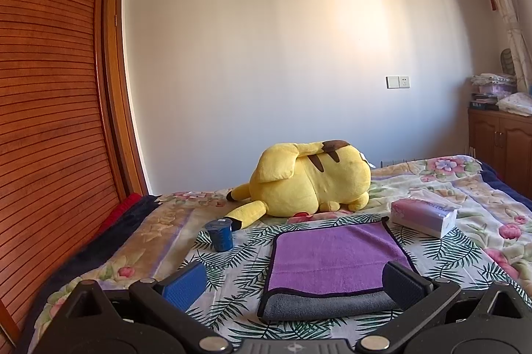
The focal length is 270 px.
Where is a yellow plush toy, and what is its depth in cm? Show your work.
Location: (294, 179)
Opposite edges: (290, 143), (301, 212)
Size in the image = sqrt((301 - 290)^2 + (212 - 143)^2) = 70 px
Physical size: about 21.3 cm
Depth = focal length * physical size / size in the image = 270 * 21.3 / 70 = 82.2 cm
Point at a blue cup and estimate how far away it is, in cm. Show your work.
Location: (219, 228)
Opposite edges: (216, 219), (226, 251)
Size in the image = sqrt((226 - 216)^2 + (251 - 219)^2) = 34 px
Physical size: about 7.9 cm
Depth = focal length * physical size / size in the image = 270 * 7.9 / 34 = 62.7 cm
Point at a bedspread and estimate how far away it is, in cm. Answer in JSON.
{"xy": [492, 244], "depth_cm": 52.5}
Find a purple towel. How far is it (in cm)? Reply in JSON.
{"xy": [325, 273], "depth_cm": 50.3}
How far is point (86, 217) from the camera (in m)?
0.662
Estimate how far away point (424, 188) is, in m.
0.902
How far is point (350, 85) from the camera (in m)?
1.650
